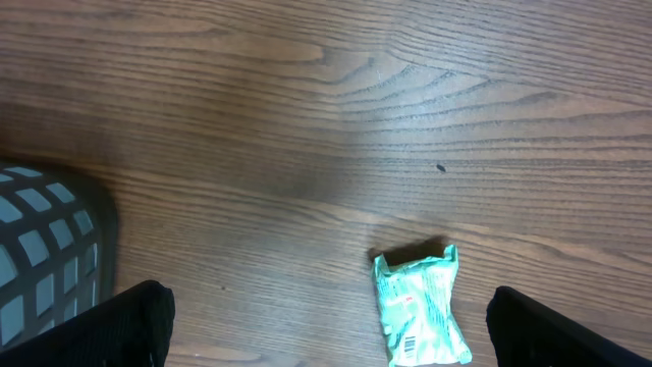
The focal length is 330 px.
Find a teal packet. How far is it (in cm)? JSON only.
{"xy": [424, 337], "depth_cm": 28.3}
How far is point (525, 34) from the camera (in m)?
0.25
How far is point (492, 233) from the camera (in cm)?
28.7
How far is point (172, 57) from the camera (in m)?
0.25
